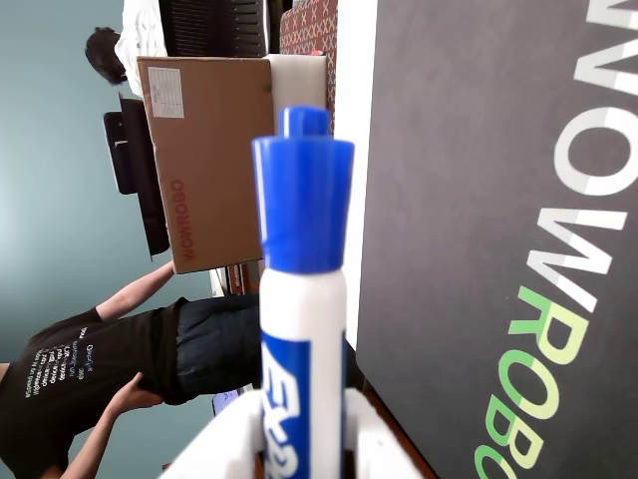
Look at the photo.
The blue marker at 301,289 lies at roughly 0.072 m from the camera.
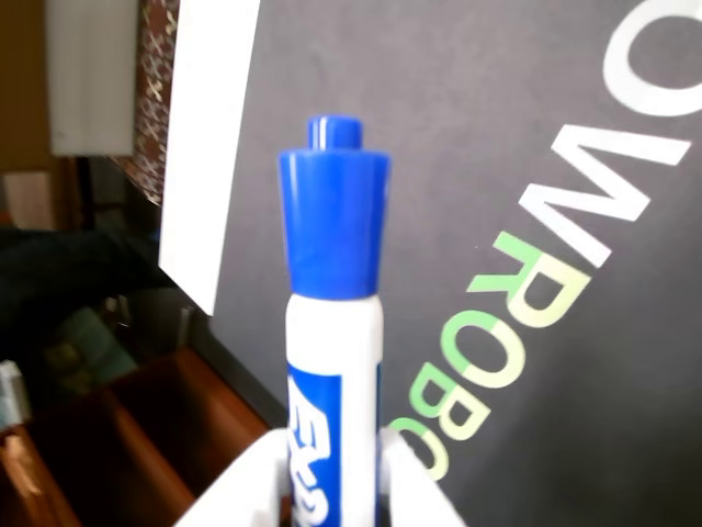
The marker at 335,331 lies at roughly 0.072 m from the camera.
